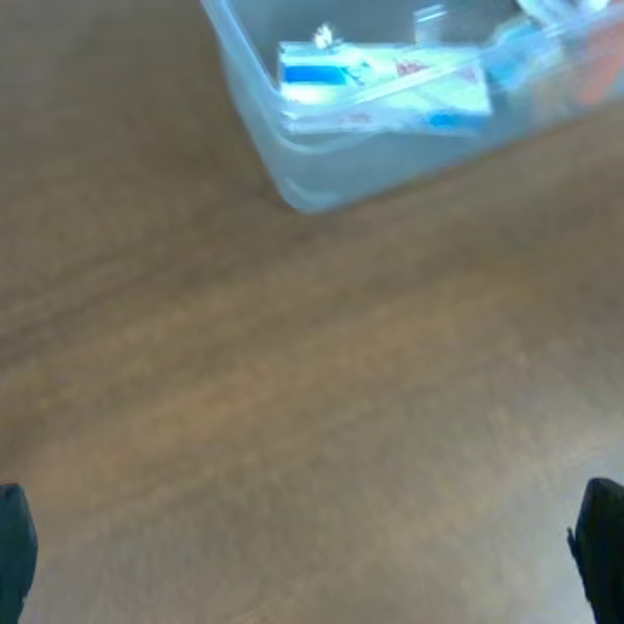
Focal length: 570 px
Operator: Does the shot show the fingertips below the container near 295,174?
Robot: Yes
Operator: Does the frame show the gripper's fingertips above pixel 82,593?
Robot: Yes
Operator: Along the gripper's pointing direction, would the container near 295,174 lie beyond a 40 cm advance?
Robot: No
